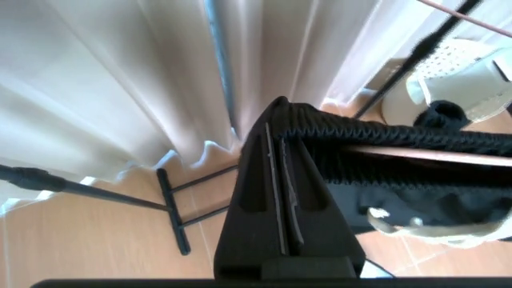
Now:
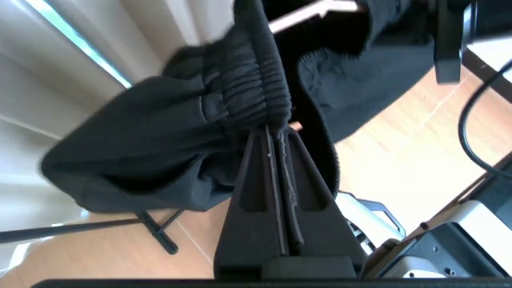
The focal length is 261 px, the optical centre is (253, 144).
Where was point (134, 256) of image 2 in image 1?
[147, 241]
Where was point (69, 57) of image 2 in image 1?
[195, 40]
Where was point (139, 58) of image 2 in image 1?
[249, 61]
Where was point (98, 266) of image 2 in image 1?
[110, 236]
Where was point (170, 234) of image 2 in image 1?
[189, 233]
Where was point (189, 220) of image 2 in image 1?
[211, 226]
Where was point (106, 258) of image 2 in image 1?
[121, 231]
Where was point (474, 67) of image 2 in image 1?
out of view
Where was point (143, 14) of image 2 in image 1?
[276, 24]
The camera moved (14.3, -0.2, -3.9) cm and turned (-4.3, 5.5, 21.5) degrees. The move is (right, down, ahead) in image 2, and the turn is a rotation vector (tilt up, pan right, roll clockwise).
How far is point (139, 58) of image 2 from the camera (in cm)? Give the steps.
Same point in image 1: (249, 61)
Lens distortion: small
With the camera's turn undone = (249, 61) rotated by (4.3, -5.5, -21.5) degrees = (189, 51)
Shift in x = 189 - 139 = 50 px
Pixels from centre = 189 - 253 = -64 px
Depth = (focal length * move right - pixels from centre * move ahead) / shift = (261 * 14.3 - (-64) * (-3.9)) / 50 = (3732.3 - 249.6) / 50 = 3482.7 / 50 = 69.7 cm
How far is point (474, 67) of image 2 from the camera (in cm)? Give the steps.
Same point in image 1: out of view, so can't triangulate
Estimated depth ~ 136.7 cm
